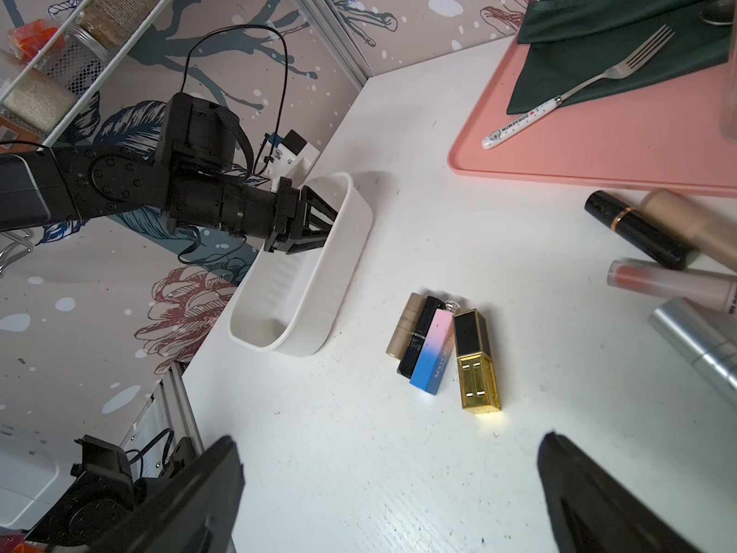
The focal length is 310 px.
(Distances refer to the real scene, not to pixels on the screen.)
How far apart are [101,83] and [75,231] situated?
0.762 feet

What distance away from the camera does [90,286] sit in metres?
0.574

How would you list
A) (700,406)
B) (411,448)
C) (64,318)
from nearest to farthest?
(700,406), (411,448), (64,318)

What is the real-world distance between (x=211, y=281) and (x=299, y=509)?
49.2 centimetres

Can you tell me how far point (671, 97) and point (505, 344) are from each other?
0.247 metres

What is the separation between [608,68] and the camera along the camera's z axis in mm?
293

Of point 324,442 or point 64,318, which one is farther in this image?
point 64,318

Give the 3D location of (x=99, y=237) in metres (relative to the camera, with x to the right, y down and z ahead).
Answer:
(-0.457, -0.063, 0.565)

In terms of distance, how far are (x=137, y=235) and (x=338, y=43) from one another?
0.551 m

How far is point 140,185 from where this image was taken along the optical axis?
305 millimetres

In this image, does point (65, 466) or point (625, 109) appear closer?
point (625, 109)

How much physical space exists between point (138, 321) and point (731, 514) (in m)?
0.787

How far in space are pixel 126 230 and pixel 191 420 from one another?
332mm

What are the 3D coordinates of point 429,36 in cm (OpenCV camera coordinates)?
(11.8, -42.1, 57.1)

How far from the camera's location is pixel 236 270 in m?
0.705

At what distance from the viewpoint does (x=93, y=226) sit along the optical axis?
557 millimetres

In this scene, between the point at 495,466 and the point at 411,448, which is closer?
the point at 495,466

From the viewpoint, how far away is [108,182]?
292 millimetres

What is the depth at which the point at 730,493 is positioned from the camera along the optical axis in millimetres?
149

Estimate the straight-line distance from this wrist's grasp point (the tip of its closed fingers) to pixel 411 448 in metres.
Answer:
0.199

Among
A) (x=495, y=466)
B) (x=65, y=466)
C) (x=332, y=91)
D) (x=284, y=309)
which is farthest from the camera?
(x=332, y=91)

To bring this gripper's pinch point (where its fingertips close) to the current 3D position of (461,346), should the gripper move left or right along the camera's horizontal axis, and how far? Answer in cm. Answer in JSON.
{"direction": "right", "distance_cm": 7.1}

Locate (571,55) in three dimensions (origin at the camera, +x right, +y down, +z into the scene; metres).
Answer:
(0.231, -0.233, 0.333)

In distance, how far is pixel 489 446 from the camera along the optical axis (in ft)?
0.757

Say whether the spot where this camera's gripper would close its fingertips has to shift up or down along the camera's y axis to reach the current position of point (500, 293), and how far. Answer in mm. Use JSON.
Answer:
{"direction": "up", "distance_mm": 35}

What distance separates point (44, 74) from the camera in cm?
41.2

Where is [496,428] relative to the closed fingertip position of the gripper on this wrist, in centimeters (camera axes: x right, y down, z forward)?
(9.2, 5.9, 13.7)
